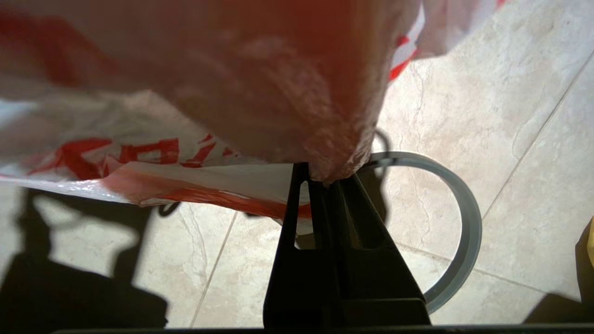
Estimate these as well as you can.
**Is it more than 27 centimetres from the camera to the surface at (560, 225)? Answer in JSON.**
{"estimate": true}

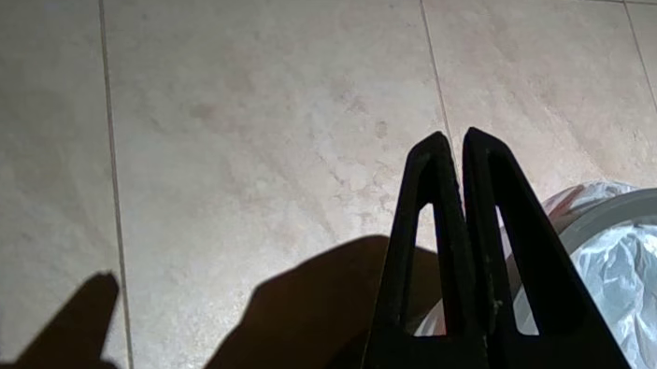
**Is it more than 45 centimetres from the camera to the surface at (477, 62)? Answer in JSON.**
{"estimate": true}

